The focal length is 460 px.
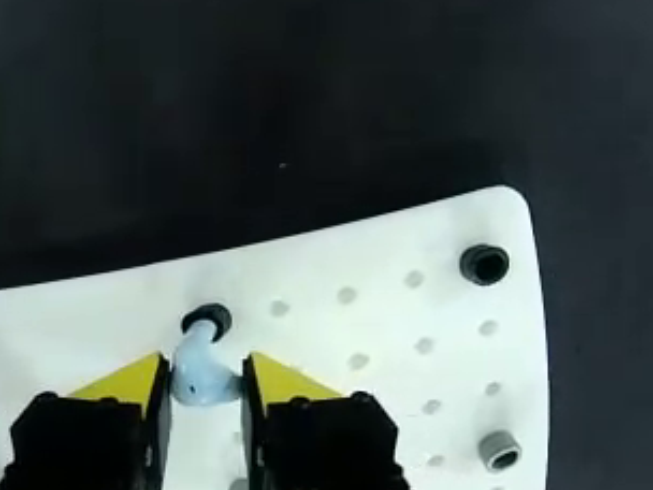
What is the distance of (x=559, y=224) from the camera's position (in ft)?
0.434

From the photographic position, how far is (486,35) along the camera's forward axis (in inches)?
5.13

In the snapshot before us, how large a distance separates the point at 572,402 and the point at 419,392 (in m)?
0.060

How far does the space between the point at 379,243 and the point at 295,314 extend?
0.031 meters

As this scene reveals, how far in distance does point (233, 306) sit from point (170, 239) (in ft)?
0.097

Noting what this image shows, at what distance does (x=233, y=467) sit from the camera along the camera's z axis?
131 mm

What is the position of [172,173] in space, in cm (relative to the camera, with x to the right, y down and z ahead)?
(-4.7, -2.2, 13.4)

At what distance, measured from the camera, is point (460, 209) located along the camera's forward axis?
126 mm

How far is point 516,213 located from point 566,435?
82 millimetres

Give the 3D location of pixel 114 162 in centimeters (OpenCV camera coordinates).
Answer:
(-6.9, -2.7, 13.5)

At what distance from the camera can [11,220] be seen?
138 mm

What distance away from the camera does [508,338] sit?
12.8cm

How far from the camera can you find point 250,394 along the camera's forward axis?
0.312ft

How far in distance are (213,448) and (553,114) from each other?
0.150 metres

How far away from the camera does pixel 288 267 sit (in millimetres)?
128

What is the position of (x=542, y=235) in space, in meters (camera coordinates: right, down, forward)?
(0.069, -0.001, 0.132)

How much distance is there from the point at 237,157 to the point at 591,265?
0.121m

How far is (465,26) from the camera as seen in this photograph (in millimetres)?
130
